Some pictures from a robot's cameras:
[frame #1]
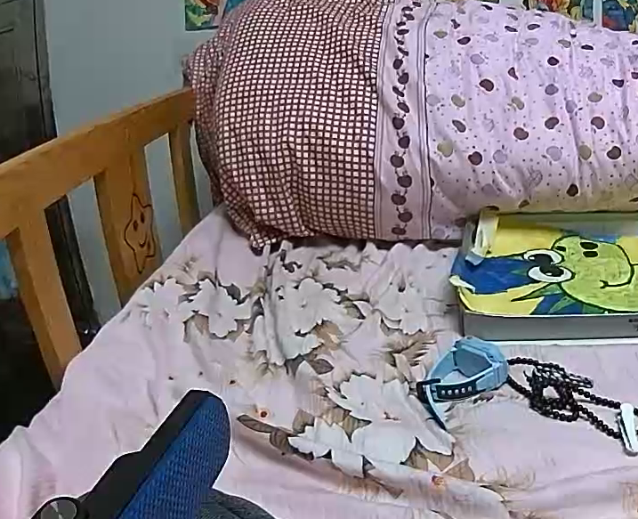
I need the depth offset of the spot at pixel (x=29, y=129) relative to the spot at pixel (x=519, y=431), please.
around 42.3 in
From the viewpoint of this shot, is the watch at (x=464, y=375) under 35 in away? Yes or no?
yes
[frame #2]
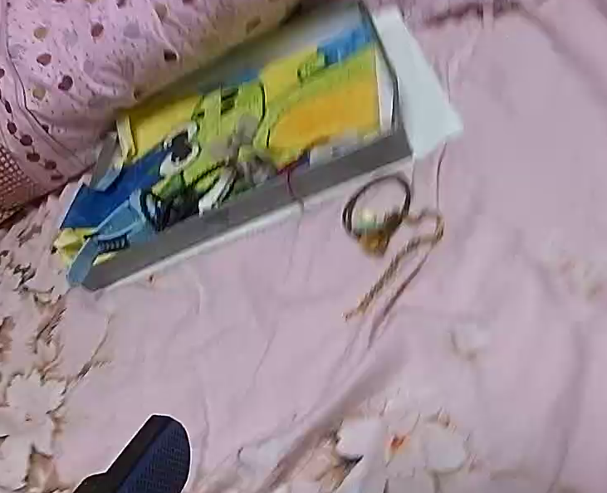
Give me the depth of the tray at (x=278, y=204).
around 16.2 in
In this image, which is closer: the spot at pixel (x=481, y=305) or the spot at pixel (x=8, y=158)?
the spot at pixel (x=481, y=305)
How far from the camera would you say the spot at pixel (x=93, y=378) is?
around 15.6 in
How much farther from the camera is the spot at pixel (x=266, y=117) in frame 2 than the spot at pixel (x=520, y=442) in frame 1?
5.0 in
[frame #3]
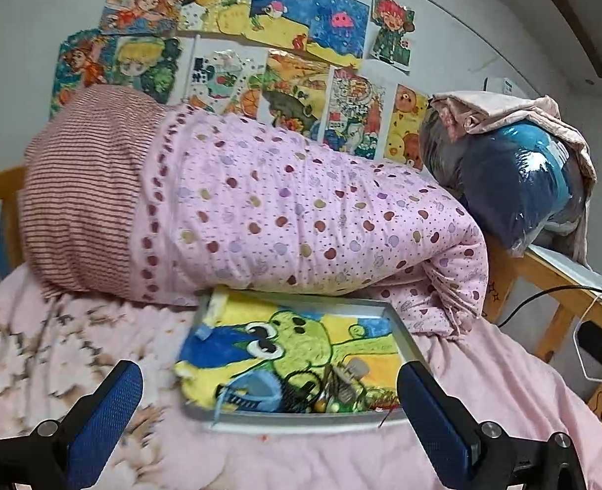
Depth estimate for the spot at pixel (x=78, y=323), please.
around 14.5 in
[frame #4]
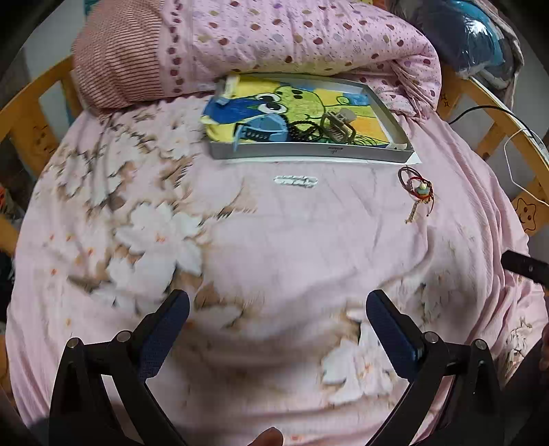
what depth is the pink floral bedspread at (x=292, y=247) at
around 8.9 in
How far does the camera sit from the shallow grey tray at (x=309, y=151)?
around 11.3 in
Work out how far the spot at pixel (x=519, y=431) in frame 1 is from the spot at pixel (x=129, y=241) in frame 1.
around 19.9 in
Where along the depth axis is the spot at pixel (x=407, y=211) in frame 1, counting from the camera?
around 27.3 in
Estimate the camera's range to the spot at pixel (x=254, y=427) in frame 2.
around 11.8 in
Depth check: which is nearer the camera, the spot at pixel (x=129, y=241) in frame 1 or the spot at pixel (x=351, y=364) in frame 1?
the spot at pixel (x=351, y=364) in frame 1
